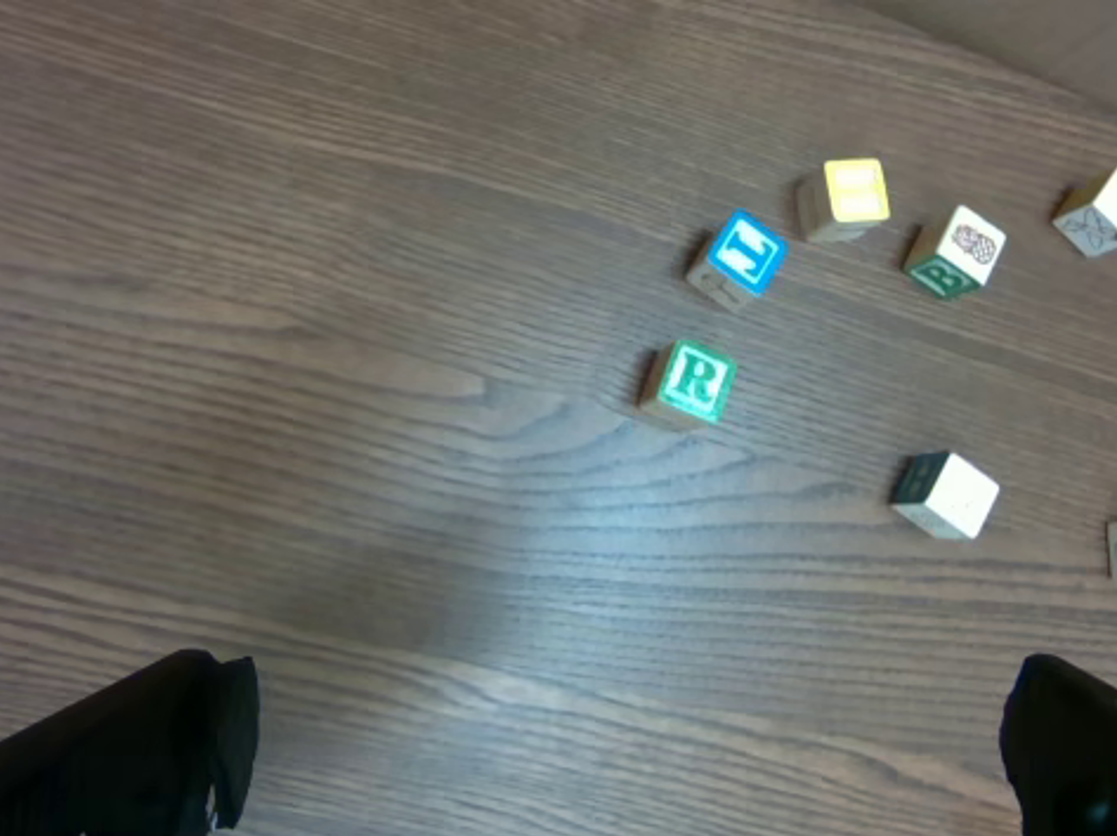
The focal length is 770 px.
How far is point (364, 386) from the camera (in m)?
0.334
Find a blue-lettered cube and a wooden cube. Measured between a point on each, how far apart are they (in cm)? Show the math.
Blue-lettered cube: pixel (733, 270), depth ≈ 34.3 cm
Wooden cube: pixel (955, 251), depth ≈ 37.1 cm
Difference across the image ≈ 11.4 cm
Depth difference = 37.1 - 34.3 = 2.8 cm
Total distance = √(difference across the image² + depth difference²) = √(11.4² + 2.8²) = 11.7 cm
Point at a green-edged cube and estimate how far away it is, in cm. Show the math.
Location: (693, 374)
Edges: (674, 427), (701, 346)
Size in the image = √((701 - 674)² + (427 - 346)²) = 85 px
Real size ≈ 3.8 cm
Depth = focal length · real size / size in the image = 770 · 3.8 / 85 = 34.4 cm
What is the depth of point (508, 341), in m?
0.350
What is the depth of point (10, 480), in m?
0.300
